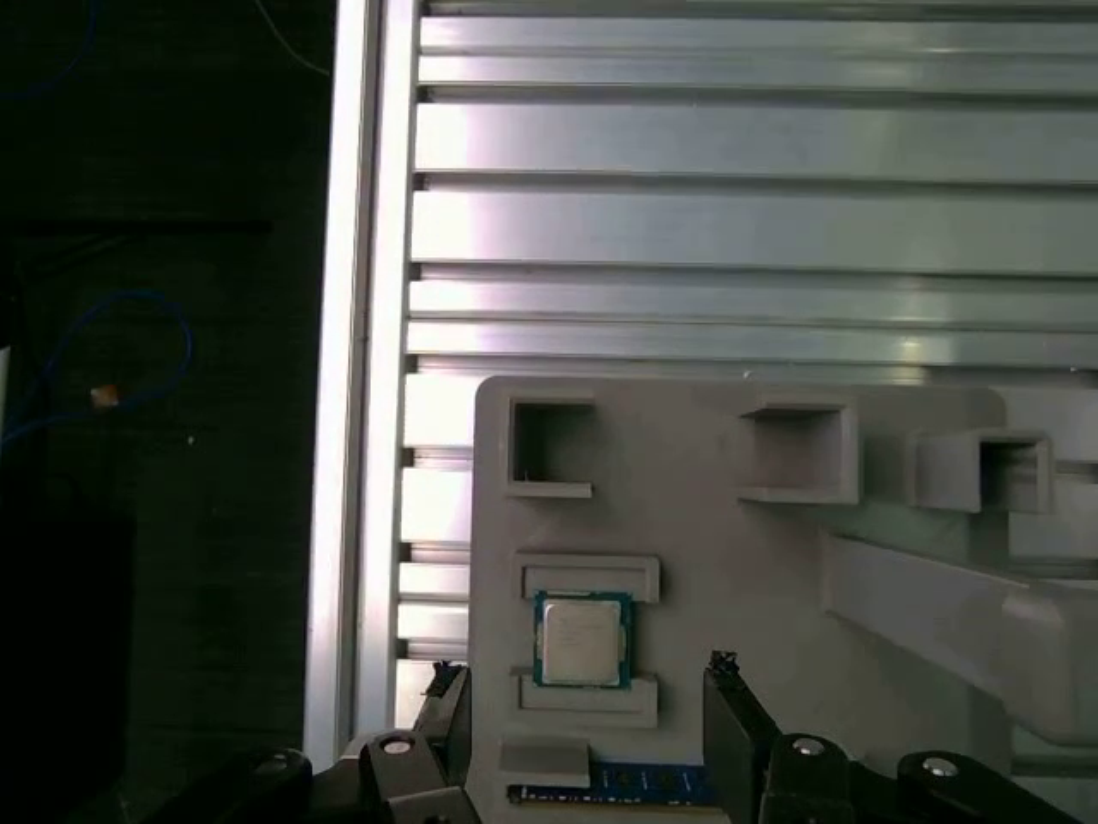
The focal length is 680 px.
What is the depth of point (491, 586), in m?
0.28
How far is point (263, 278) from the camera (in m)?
1.18
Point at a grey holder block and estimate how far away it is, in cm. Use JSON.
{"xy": [539, 570], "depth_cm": 26.7}
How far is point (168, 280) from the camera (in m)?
1.19
